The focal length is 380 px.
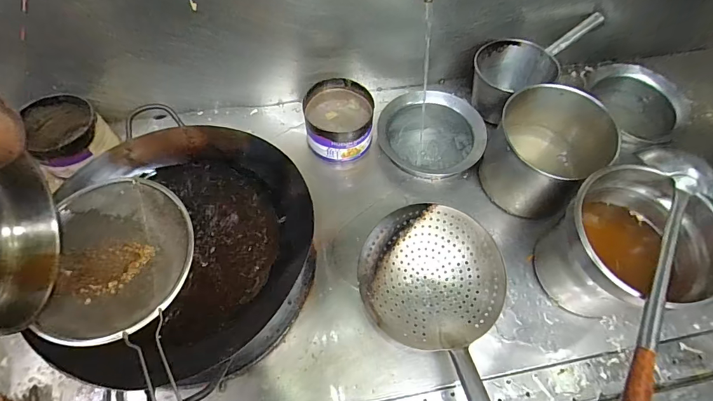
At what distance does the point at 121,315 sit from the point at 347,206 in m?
0.44

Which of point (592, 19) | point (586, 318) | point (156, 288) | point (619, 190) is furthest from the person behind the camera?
point (592, 19)

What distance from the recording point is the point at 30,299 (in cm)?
51.6

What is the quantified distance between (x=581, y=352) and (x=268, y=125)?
0.82m

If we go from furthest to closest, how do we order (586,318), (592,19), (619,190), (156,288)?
(592,19) → (586,318) → (619,190) → (156,288)

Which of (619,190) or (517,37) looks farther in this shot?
(517,37)

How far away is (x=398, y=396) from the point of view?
2.140ft

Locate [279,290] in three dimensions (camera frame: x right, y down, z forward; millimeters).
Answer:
(-124, 144, 612)

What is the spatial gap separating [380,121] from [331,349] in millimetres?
505

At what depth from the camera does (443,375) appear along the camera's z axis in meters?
0.67

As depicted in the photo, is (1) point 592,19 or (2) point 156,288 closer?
(2) point 156,288

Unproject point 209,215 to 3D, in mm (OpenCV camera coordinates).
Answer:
(-265, 27, 686)

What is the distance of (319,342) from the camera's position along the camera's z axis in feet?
2.26

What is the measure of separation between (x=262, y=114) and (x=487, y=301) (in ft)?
2.21

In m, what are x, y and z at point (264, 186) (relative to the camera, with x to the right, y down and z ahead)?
(-0.169, -0.026, 0.701)

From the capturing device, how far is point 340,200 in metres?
0.82

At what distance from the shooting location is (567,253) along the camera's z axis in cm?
62.2

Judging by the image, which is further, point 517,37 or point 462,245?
point 517,37

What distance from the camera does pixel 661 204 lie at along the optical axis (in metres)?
0.63

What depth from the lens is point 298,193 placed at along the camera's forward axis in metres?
0.66

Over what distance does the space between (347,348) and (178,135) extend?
508 mm

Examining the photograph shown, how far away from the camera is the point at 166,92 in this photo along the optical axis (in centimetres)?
89.5

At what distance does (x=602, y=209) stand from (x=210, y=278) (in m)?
0.71
